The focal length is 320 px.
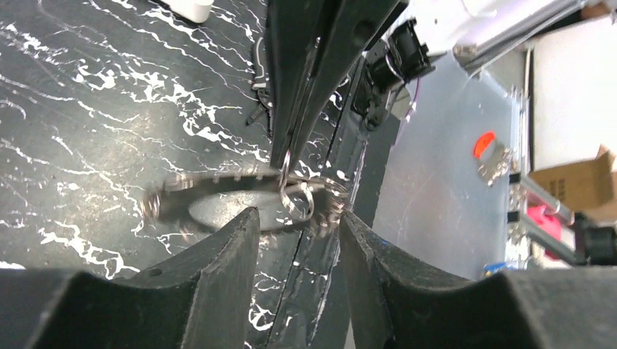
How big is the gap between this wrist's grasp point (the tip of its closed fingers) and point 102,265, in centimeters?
29.6

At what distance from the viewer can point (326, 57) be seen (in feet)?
0.407

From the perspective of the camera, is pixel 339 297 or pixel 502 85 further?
pixel 502 85

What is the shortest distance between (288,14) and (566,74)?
3261 millimetres

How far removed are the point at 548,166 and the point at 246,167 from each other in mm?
2576

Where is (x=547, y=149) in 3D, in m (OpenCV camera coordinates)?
(1.833, -0.211, 2.327)

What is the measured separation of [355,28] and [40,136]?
0.375 meters

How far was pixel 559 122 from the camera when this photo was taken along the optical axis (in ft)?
7.707

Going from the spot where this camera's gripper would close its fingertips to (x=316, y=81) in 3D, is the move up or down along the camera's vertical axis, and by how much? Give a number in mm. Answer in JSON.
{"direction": "up", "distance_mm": 58}

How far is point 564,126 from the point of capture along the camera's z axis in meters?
2.292

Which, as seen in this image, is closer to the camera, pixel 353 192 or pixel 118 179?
pixel 118 179

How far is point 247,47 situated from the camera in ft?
1.621

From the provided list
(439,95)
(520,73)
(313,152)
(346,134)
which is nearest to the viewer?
(313,152)

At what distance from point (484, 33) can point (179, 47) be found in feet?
2.352

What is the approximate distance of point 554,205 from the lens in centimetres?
82.6

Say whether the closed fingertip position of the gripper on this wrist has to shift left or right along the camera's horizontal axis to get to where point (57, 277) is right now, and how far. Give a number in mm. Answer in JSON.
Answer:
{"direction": "left", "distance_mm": 24}

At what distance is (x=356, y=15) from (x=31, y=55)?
41.0 cm

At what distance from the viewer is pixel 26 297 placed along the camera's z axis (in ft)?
0.104

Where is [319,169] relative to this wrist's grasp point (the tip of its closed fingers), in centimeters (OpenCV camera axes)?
(2.9, -3.0, 36.0)

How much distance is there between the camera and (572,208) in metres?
1.774

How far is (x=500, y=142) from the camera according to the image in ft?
2.671

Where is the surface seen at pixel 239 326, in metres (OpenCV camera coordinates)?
(-0.022, 0.052, 0.108)

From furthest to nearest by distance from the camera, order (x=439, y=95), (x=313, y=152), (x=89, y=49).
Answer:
1. (x=439, y=95)
2. (x=313, y=152)
3. (x=89, y=49)

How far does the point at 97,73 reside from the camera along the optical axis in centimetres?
37.9

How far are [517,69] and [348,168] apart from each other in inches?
117.37

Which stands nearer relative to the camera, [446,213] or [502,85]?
[446,213]

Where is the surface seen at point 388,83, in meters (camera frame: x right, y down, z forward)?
(0.163, -0.177, 0.593)
